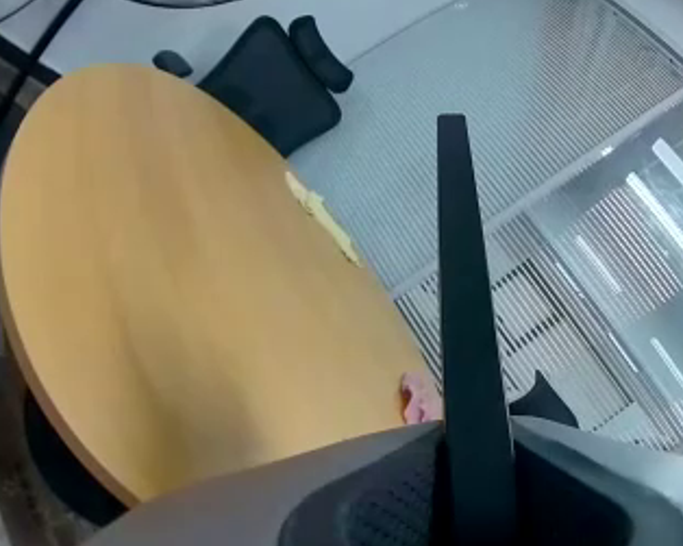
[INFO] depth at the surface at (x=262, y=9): 1.26 m
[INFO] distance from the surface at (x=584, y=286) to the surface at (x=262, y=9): 1.73 m
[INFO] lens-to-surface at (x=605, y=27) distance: 0.94 m
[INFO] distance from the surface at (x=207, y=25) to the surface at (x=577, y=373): 2.00 m
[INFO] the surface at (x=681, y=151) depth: 0.76 m
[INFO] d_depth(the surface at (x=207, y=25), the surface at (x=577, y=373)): 0.37 m
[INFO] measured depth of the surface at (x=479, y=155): 1.13 m
